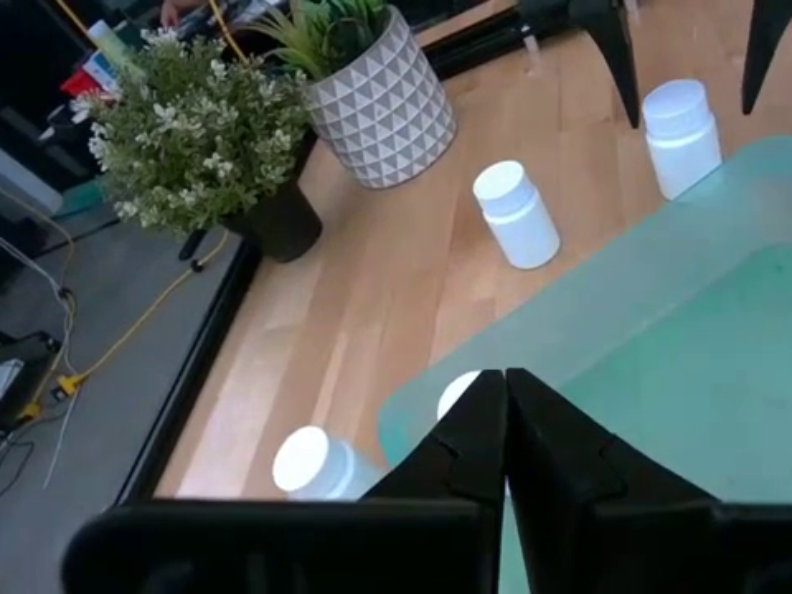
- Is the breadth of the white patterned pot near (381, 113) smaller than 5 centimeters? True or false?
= false
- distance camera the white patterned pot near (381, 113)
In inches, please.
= 18.8
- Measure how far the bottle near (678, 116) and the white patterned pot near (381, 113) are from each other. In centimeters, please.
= 26.7
